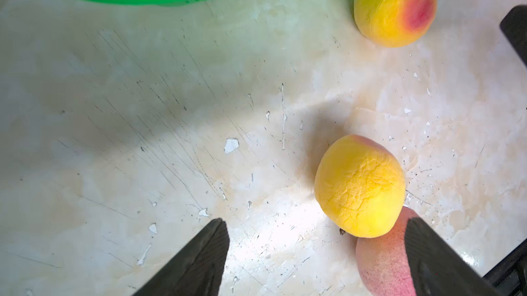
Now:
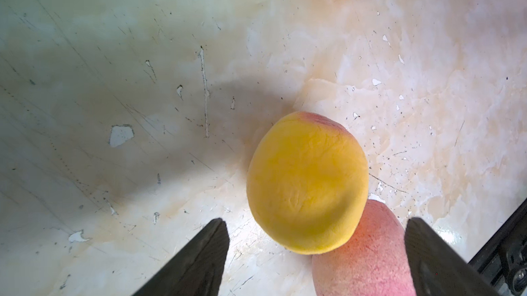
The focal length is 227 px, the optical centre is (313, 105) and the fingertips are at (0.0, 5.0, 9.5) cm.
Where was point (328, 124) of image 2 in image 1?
[374, 145]
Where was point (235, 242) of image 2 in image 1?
[299, 229]
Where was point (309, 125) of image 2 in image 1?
[362, 146]
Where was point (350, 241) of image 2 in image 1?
[388, 234]
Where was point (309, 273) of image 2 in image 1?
[351, 260]
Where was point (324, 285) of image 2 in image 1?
[368, 265]
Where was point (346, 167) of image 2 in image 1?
[388, 179]
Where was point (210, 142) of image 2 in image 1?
[285, 153]
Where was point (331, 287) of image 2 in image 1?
[374, 266]
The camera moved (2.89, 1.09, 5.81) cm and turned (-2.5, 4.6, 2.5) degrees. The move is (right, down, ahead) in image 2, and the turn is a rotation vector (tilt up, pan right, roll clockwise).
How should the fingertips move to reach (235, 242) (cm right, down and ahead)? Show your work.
In image 1: (299, 229)
Lens distortion: small
Without the rotation = (299, 229) rotated by (2.5, -4.6, -2.5) degrees = (286, 218)
Shift in x = 286 - 235 = 51 px
Pixels from centre = 286 - 313 = -27 px
Depth = (focal length * move right - pixels from centre * move ahead) / shift = (227 * 2.89 - (-27) * 5.81) / 51 = (656.03 - (-156.87)) / 51 = 812.9 / 51 = 15.9 cm
Right of the camera ~ -5.5 cm
Down from the camera ~ 9.0 cm
Offset = (right, down, depth) - fingertips = (-5.5, 9.0, 15.9) - (0.0, 5.0, 9.5) = (-5.5, 4.0, 6.4) cm
Would closing now pinch that exact spot? no
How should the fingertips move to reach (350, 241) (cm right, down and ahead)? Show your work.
In image 1: (388, 234)
Lens distortion: small, but non-square pixels can throw off triangulation
Estimated depth ~ 14.4 cm
Right of the camera ~ 2.4 cm
Down from the camera ~ 8.1 cm
Offset = (right, down, depth) - fingertips = (2.4, 8.1, 14.4) - (0.0, 5.0, 9.5) = (2.4, 3.1, 4.9) cm
Would closing now pinch that exact spot? no
